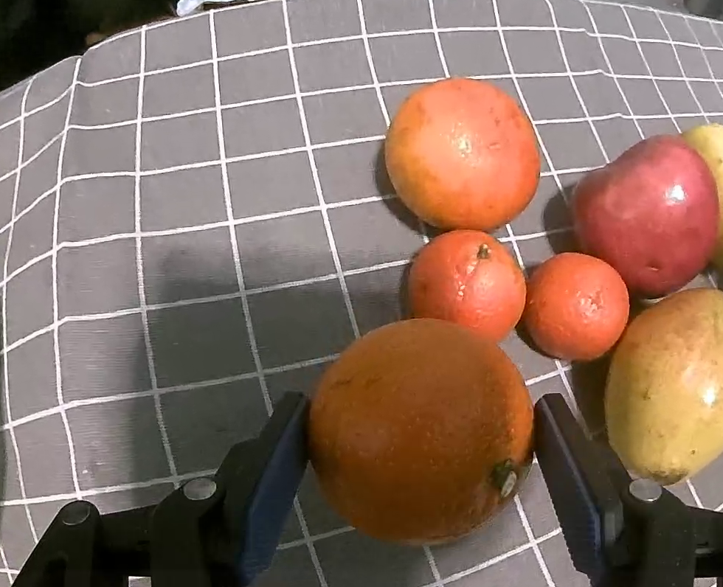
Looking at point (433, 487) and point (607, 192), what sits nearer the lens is point (433, 487).
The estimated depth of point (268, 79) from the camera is 21 cm.
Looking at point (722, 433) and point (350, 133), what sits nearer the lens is point (722, 433).
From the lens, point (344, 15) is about 22 cm away.
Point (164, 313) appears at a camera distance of 17 cm.
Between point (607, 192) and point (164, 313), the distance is 18 cm.
